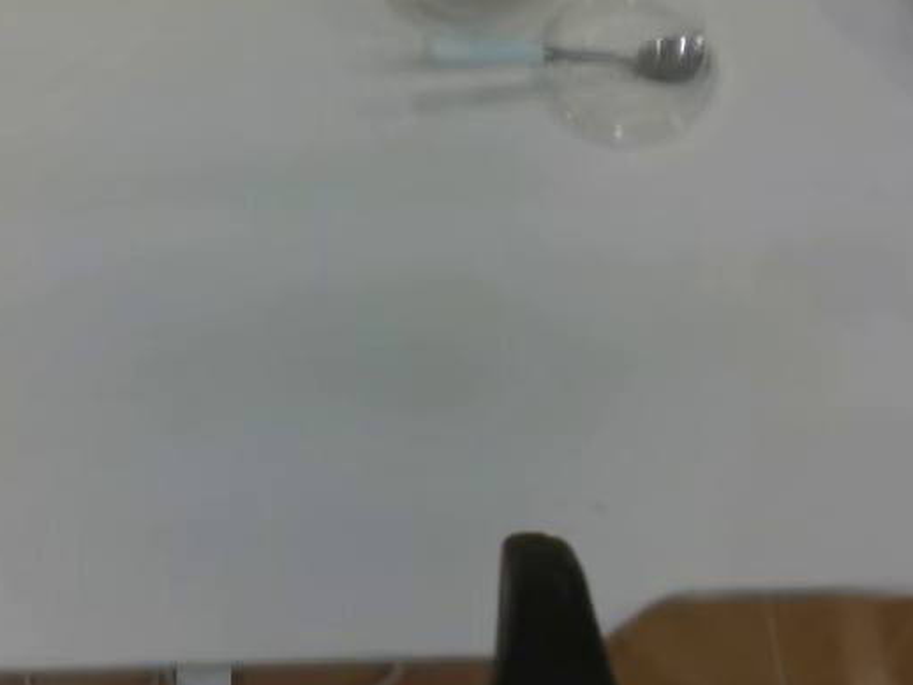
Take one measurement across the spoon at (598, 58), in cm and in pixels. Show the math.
True size ≈ 14.1 cm
Edges: (432, 58), (709, 58)
Size in the image = 709 − 432 = 277 px
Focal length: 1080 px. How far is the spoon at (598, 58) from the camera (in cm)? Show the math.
Depth = focal length × true size ÷ size in the image = 1080 × 14.1 ÷ 277 = 55.0 cm
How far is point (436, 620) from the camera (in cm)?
45.3
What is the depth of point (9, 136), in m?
0.547
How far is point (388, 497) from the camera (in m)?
0.473
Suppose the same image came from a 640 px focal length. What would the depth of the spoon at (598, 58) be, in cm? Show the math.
Depth = focal length × true size ÷ size in the image = 640 × 14.1 ÷ 277 = 32.6 cm
